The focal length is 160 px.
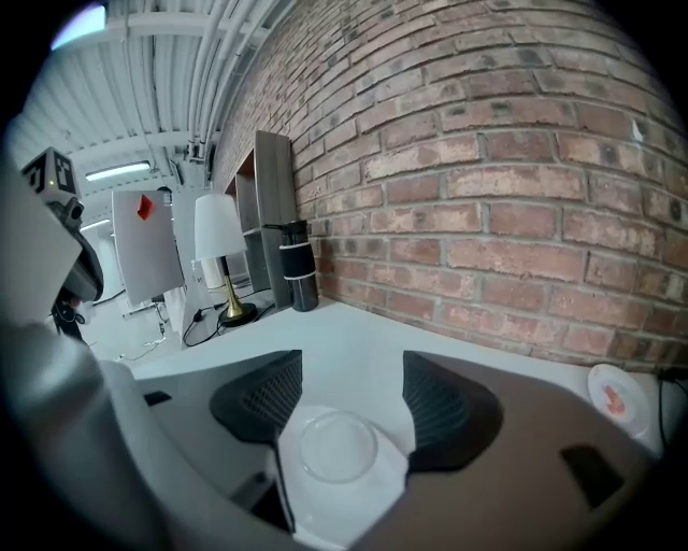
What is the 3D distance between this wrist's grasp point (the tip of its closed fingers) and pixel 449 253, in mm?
256

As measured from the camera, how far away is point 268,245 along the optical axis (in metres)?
0.482

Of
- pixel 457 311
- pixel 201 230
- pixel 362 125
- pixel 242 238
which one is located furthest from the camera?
pixel 242 238

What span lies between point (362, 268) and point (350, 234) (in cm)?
9.2

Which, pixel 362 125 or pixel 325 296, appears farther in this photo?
pixel 325 296

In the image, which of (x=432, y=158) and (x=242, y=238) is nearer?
(x=432, y=158)

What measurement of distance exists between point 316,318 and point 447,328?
1.025ft

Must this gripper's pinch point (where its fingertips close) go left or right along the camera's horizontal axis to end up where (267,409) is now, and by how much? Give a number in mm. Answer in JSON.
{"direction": "left", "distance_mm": 29}

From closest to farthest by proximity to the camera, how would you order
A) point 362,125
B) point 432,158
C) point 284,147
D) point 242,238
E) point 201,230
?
1. point 432,158
2. point 362,125
3. point 201,230
4. point 242,238
5. point 284,147

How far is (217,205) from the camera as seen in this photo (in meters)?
0.354

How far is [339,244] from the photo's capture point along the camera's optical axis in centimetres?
44.4

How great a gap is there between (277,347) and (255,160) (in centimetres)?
53.1

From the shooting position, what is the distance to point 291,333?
355mm

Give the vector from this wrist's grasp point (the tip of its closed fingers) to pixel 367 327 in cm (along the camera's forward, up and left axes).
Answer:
(25.2, -7.0, -5.0)

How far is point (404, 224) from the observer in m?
0.303

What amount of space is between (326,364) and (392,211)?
317 millimetres

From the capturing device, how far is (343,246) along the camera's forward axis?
0.434 metres

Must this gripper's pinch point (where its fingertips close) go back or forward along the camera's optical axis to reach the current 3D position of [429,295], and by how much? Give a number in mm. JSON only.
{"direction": "forward", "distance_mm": 197}

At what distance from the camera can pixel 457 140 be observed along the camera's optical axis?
19.2cm

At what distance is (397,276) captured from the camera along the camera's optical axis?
344 mm

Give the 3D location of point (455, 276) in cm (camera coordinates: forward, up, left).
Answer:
(26.1, -0.4, -19.2)

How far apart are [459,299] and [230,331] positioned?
20.82 inches

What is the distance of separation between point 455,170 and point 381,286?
28.0 centimetres

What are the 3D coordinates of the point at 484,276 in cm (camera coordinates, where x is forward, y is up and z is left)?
(22.5, -0.4, -22.8)

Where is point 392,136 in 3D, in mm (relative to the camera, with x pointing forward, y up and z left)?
(261, 275, -89)

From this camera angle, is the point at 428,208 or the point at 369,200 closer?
the point at 428,208

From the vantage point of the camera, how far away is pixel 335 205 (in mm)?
414
